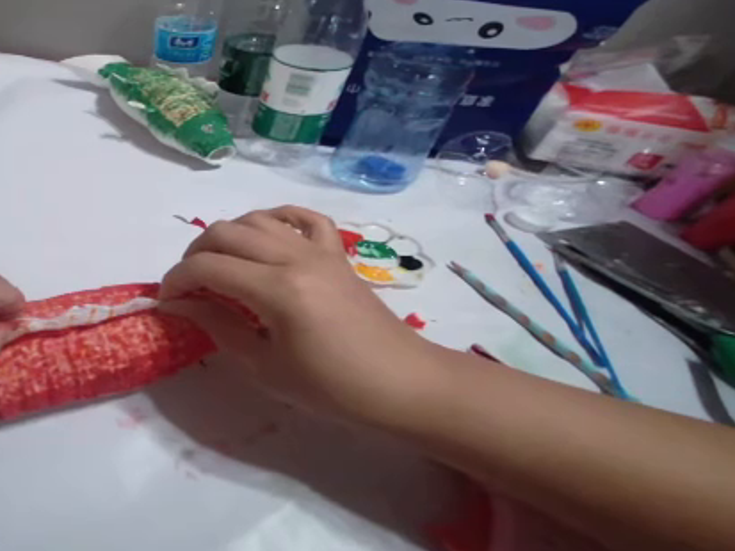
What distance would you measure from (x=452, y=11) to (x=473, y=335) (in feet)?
1.04

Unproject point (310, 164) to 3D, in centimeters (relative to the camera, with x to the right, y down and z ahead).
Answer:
(-4.5, -13.2, 53.1)

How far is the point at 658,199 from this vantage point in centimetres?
60.6

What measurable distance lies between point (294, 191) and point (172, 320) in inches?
9.92

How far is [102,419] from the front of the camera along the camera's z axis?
0.931ft

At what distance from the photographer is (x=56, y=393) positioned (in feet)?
0.81

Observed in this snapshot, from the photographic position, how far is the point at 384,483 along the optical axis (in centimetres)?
31.6

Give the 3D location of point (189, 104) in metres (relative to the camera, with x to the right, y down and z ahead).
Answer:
(-0.138, -0.191, 0.450)

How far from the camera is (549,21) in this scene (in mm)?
474

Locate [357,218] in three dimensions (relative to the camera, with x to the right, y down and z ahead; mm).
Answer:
(-7, -58, 481)

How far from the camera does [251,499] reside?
28.8 centimetres

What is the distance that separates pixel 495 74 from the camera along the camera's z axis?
0.54 meters

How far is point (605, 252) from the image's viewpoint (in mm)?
538

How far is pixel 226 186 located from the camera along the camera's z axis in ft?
1.54
